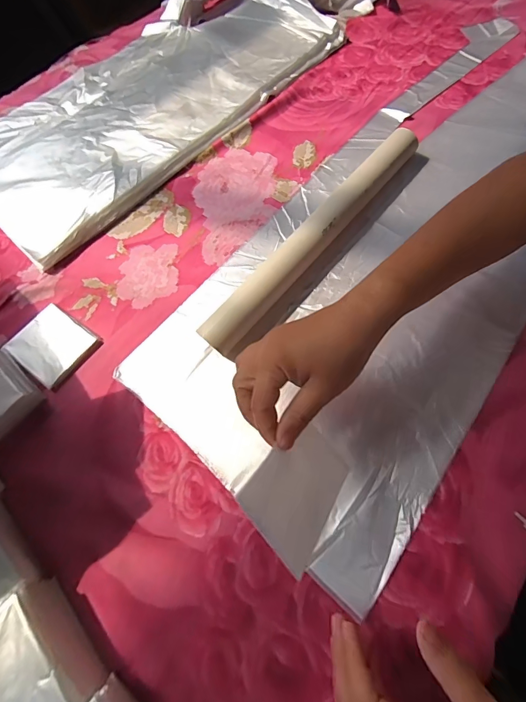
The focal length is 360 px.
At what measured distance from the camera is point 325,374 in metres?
0.253

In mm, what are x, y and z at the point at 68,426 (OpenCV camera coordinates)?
(-182, 61, 409)

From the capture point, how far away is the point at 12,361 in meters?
0.430

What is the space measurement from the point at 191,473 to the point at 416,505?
0.648 feet

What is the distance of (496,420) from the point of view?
324mm

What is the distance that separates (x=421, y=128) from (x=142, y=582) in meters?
0.579

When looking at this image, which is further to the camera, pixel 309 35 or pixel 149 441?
pixel 309 35

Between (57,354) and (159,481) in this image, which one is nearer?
(159,481)

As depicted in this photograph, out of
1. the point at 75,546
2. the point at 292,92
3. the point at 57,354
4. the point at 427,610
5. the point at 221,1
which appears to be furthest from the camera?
the point at 221,1

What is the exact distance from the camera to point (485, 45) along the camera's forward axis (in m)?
0.440

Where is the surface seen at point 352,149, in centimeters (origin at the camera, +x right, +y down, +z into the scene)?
(12.4, -28.1, 44.0)

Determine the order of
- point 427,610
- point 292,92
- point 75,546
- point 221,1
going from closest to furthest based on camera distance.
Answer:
point 427,610
point 75,546
point 292,92
point 221,1

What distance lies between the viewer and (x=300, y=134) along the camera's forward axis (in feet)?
1.532

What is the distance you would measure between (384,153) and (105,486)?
17.92 inches

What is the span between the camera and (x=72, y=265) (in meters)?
0.466

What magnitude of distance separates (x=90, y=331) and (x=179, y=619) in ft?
0.892

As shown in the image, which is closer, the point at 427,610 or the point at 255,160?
the point at 427,610

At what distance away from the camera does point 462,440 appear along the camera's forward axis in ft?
1.075

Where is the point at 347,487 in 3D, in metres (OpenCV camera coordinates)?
(0.078, 0.109, 0.341)

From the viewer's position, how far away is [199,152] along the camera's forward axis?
481 millimetres

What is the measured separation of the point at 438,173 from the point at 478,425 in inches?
11.97

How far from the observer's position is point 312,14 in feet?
1.629

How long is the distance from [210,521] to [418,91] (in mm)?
589
